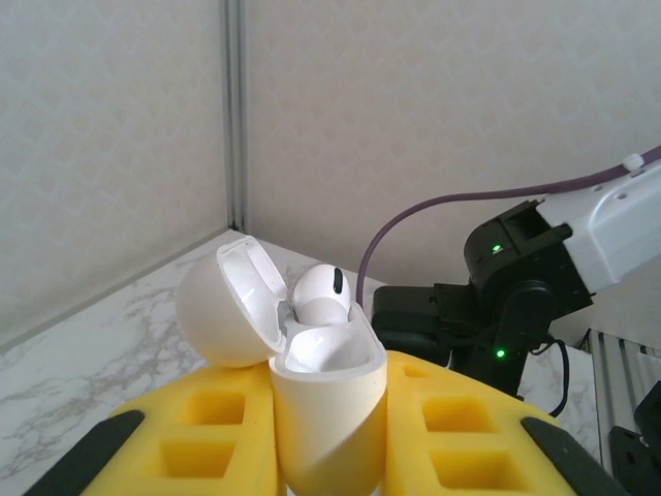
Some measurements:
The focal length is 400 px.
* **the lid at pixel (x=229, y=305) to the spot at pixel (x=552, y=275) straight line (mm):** 246
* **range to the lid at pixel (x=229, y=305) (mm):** 74
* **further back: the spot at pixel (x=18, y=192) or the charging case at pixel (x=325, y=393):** spot at pixel (x=18, y=192)
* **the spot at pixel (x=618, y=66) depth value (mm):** 525
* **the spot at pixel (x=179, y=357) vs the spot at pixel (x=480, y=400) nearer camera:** spot at pixel (x=480, y=400)
